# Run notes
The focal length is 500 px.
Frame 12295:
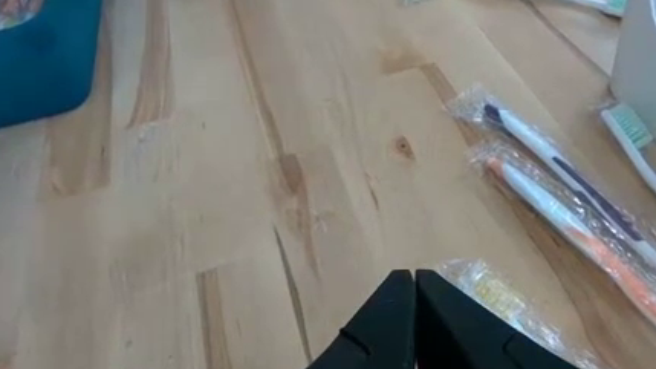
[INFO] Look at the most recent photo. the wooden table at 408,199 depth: 264 millimetres
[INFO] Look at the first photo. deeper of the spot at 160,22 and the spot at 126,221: the spot at 160,22
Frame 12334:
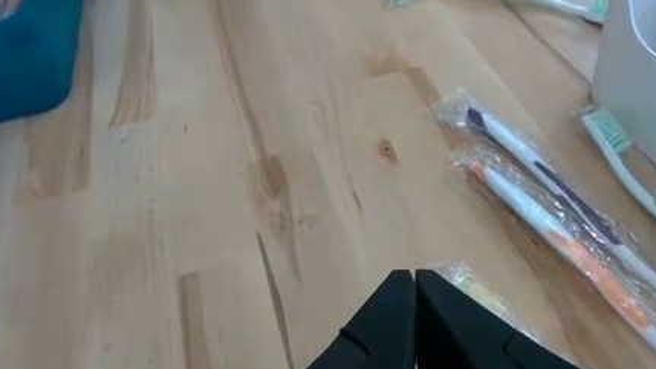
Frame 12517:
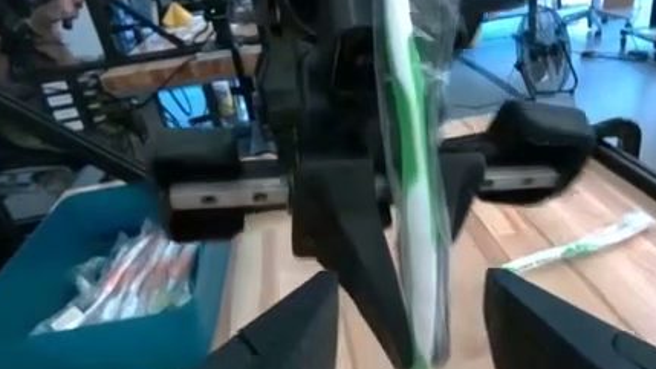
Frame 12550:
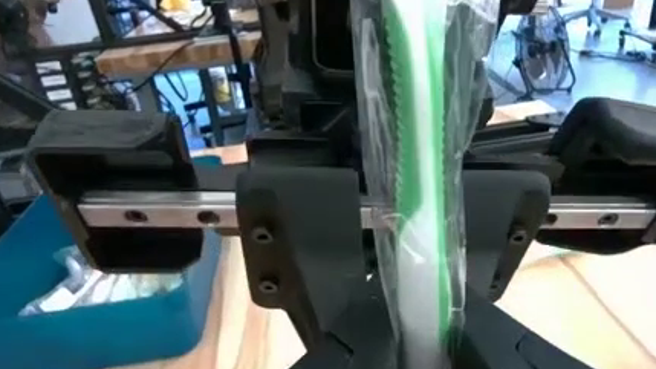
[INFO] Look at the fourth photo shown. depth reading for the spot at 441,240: 80 millimetres
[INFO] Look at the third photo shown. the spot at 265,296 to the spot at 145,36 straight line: 1540 millimetres
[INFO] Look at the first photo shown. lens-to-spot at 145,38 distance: 409 millimetres
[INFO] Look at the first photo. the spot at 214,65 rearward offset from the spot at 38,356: 133 millimetres
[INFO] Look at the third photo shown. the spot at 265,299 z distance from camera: 464 millimetres
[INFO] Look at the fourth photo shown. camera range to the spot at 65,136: 126 millimetres
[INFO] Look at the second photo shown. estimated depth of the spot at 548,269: 226 millimetres
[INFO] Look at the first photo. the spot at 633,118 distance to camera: 262 millimetres
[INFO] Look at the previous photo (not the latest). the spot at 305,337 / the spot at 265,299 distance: 403 millimetres
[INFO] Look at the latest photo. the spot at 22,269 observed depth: 478 millimetres
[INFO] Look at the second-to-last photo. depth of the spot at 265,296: 469 millimetres
